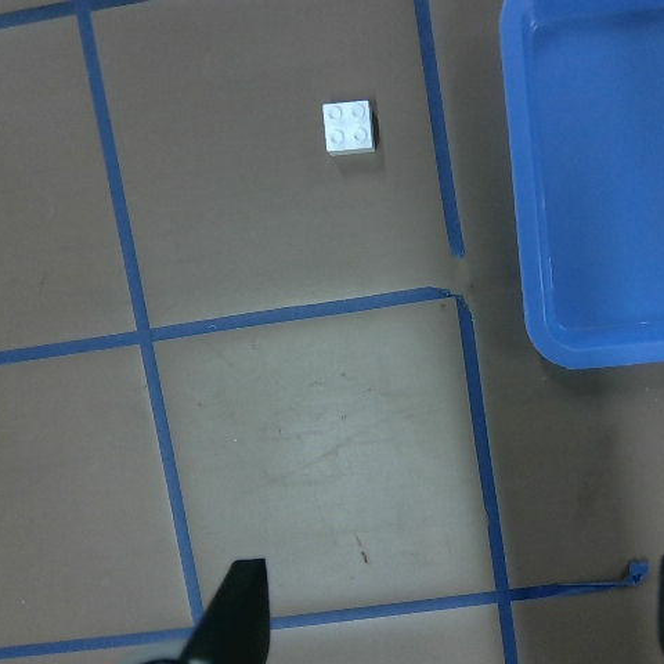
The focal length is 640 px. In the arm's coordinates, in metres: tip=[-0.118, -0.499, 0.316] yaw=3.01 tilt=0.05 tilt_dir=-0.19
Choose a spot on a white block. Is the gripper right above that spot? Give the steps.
White block: pixel (347, 118)
Going straight down, the gripper lands at: (453, 367)
Offset right in the picture ≈ -0.073 m
Offset up in the picture ≈ 0.179 m
Picture right, in the arm's axes = (cos(yaw), sin(yaw)) = (cos(3.01), sin(3.01)) = (-0.991, 0.131)
Picture up, in the arm's axes = (-sin(yaw), cos(yaw)) = (-0.131, -0.991)
Move = offset right * picture right + offset up * picture up = -0.073 * (-0.991, 0.131) + 0.179 * (-0.131, -0.991) = (0.049, -0.187) m
New position = tip + move = (-0.118, -0.499) + (0.049, -0.187) = (-0.069, -0.686) m
Length of the move = sqrt(0.049^2 + (-0.187)^2) = 0.193 m
Lined up (within 0.02 m)? 0.193 >= 0.02, so no
